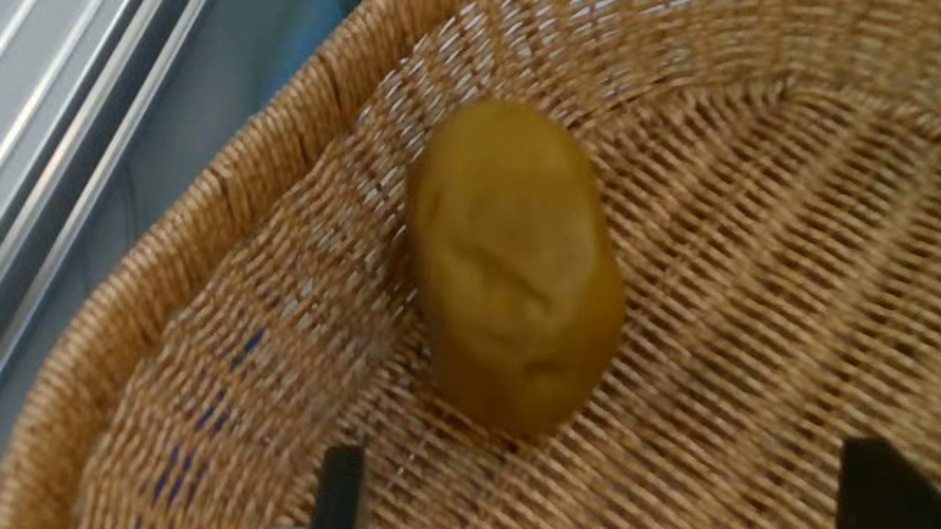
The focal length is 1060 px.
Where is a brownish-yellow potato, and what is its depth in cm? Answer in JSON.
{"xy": [523, 300], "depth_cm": 25.9}
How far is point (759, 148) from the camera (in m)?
0.328
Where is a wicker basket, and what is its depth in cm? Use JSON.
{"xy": [743, 46], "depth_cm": 34.0}
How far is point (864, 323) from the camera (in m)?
0.298
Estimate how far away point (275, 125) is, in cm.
27.7
